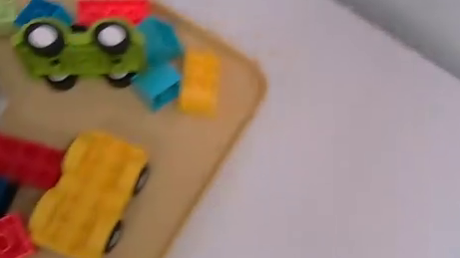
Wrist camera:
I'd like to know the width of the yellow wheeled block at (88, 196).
54mm wide.
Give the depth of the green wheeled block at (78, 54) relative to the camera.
It's 298mm away.
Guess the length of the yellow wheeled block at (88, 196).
That's around 96mm.
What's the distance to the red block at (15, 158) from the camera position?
It's 288mm away.
